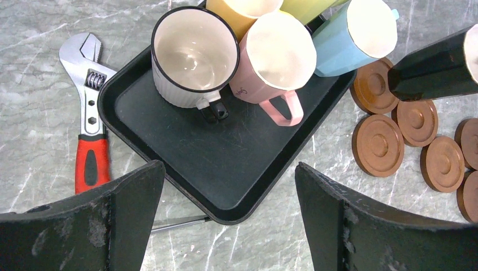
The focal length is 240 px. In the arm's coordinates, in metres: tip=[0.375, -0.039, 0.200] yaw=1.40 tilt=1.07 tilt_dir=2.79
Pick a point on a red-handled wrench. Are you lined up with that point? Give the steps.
Red-handled wrench: pixel (80, 49)
Spot straight below the gripper: (188, 169)
Offset right in the image ≈ -0.136 m
Offset up in the image ≈ 0.136 m
Image right, in the arm's axes = (cos(yaw), sin(yaw)) = (cos(1.40), sin(1.40)) = (0.170, 0.985)
Image up, in the arm's axes = (-sin(yaw), cos(yaw)) = (-0.985, 0.170)
Move = offset right × image right + offset up × image up = -0.136 × (0.170, 0.985) + 0.136 × (-0.985, 0.170) = (-0.157, -0.111) m
Goal = tip + move = (0.375, -0.039) + (-0.157, -0.111) = (0.218, -0.150) m
Distance to move = √((-0.157)² + (-0.111)²) = 0.192 m
Lined up (within 0.02 m)? 0.192 ≥ 0.02, so no
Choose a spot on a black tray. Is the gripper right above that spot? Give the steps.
Black tray: pixel (226, 159)
Spot straight below the gripper: (188, 169)
Offset right in the image ≈ 0.050 m
Offset up in the image ≈ 0.015 m
Image right, in the arm's axes = (cos(yaw), sin(yaw)) = (cos(1.40), sin(1.40)) = (0.170, 0.985)
Image up, in the arm's axes = (-sin(yaw), cos(yaw)) = (-0.985, 0.170)
Move = offset right × image right + offset up × image up = 0.050 × (0.170, 0.985) + 0.015 × (-0.985, 0.170) = (-0.006, 0.052) m
Goal = tip + move = (0.375, -0.039) + (-0.006, 0.052) = (0.369, 0.013) m
Distance to move = √((-0.006)² + 0.052²) = 0.052 m
Lined up (within 0.02 m)? 0.052 ≥ 0.02, so no
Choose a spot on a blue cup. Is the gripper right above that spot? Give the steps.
Blue cup: pixel (354, 39)
Spot straight below the gripper: (188, 169)
Offset right in the image ≈ 0.171 m
Offset up in the image ≈ 0.155 m
Image right, in the arm's axes = (cos(yaw), sin(yaw)) = (cos(1.40), sin(1.40)) = (0.170, 0.985)
Image up, in the arm's axes = (-sin(yaw), cos(yaw)) = (-0.985, 0.170)
Move = offset right × image right + offset up × image up = 0.171 × (0.170, 0.985) + 0.155 × (-0.985, 0.170) = (-0.124, 0.195) m
Goal = tip + move = (0.375, -0.039) + (-0.124, 0.195) = (0.251, 0.156) m
Distance to move = √((-0.124)² + 0.195²) = 0.231 m
Lined up (within 0.02 m)? 0.231 ≥ 0.02, so no
